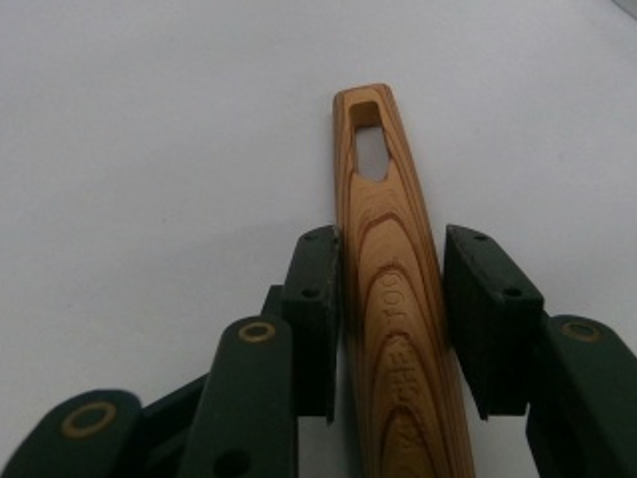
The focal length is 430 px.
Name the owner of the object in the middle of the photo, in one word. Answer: Unknown
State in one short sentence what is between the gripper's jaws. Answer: A brown wood-grained handle is between the gripper's jaws.
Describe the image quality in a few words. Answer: Dim and slightly soft
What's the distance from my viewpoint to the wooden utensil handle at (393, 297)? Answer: Approximately 8.3 centimetres
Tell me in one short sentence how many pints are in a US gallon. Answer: There are 8 pints in a US gallon.
